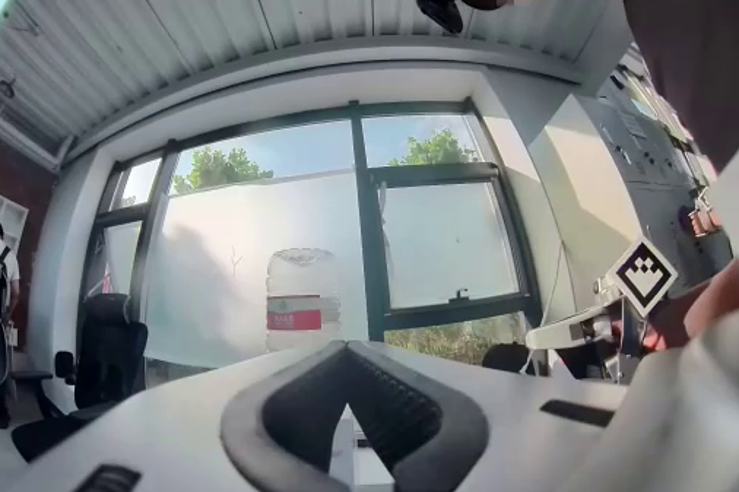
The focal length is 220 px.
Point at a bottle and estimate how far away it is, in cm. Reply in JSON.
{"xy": [303, 295], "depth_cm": 61.2}
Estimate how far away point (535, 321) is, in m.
0.945
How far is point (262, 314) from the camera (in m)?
1.193
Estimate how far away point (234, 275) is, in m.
1.280
